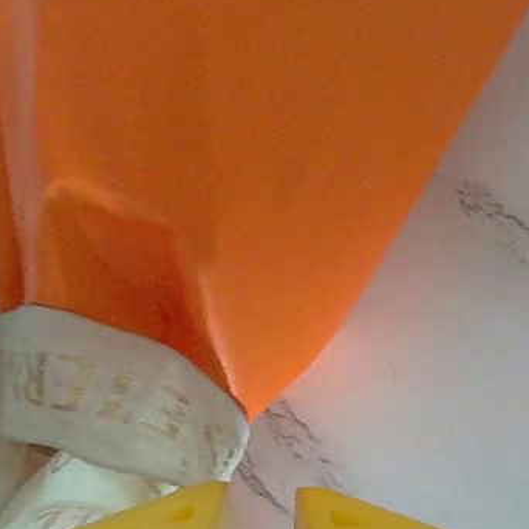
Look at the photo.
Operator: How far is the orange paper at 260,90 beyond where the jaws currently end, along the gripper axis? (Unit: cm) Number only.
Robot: 3.5
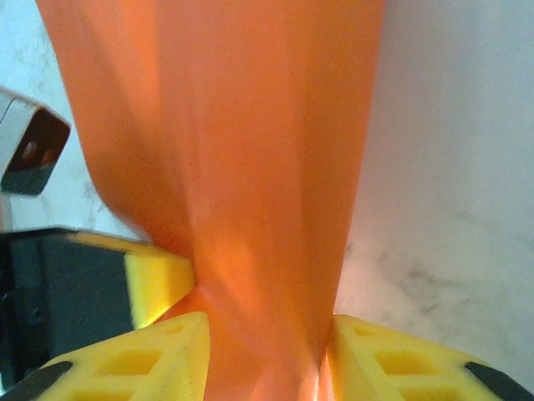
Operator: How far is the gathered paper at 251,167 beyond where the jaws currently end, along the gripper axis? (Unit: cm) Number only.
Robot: 5.1
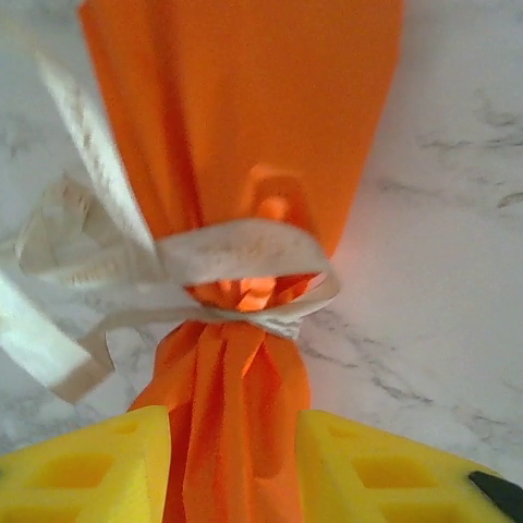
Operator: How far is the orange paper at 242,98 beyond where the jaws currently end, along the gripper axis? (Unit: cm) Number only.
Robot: 11.4
